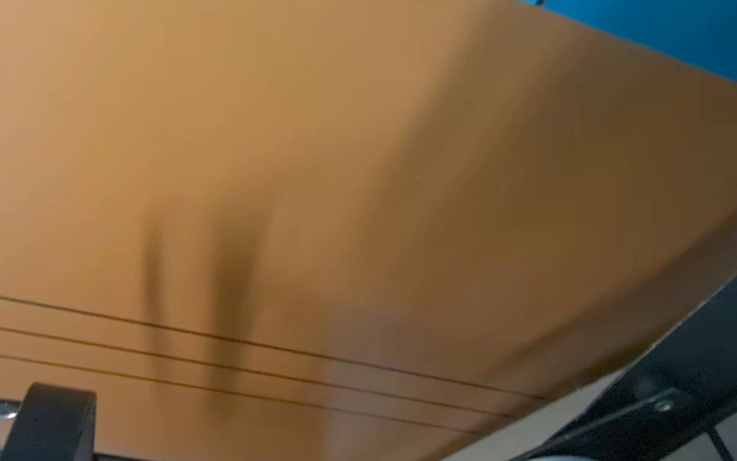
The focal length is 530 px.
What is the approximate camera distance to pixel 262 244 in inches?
8.23

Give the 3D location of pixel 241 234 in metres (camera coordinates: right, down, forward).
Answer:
(-0.051, 0.002, 0.204)

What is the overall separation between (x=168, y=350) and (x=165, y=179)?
0.135 m

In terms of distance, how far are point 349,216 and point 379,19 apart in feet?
0.251

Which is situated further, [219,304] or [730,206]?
[219,304]

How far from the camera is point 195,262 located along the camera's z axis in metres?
0.216

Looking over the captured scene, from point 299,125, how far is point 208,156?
0.110 ft

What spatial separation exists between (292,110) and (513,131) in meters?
0.068

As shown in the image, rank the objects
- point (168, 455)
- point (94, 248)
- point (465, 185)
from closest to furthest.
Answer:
point (465, 185)
point (94, 248)
point (168, 455)

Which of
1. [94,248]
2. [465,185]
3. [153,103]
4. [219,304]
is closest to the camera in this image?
[153,103]

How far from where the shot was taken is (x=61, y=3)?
0.421 ft

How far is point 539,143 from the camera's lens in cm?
17.4

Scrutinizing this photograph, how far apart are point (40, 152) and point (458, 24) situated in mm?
137

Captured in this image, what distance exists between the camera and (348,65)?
147 mm

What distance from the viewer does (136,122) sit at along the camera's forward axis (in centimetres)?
15.8

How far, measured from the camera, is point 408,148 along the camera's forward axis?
0.173 metres

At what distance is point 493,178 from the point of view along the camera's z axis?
0.185 meters

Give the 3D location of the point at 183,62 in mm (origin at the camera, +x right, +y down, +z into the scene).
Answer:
(-52, -44, 143)

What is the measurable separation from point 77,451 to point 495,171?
17.1 cm

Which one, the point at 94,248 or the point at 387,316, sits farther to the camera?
the point at 387,316

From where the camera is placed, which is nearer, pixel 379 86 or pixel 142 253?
pixel 379 86

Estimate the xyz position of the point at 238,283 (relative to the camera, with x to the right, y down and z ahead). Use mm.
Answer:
(-59, 22, 230)

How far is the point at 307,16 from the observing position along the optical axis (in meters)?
0.136
